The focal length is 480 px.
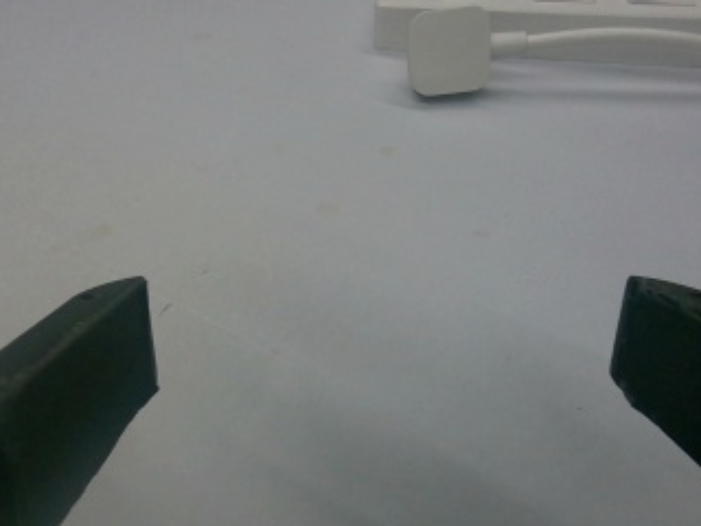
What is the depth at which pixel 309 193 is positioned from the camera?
19.4cm

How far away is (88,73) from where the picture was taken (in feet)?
0.871

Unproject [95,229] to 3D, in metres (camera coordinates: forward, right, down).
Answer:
(0.186, -0.102, -0.014)

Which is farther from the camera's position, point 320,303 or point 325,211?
point 325,211

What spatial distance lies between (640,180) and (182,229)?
0.183m

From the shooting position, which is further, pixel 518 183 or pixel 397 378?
pixel 518 183

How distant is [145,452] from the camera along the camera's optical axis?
0.130 meters

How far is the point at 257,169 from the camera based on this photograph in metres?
0.205

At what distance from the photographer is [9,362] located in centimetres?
6.0

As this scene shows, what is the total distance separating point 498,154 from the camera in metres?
0.206

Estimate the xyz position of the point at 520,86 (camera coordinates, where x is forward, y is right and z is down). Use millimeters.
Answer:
(237, 84, -87)

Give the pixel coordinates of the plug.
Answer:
[447, 51]

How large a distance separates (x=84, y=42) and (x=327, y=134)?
0.189 m

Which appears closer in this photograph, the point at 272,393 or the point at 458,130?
the point at 272,393

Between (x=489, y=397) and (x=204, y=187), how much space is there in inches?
5.44

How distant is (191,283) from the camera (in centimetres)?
16.7

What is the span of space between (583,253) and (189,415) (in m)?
0.142

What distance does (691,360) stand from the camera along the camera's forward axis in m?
0.077
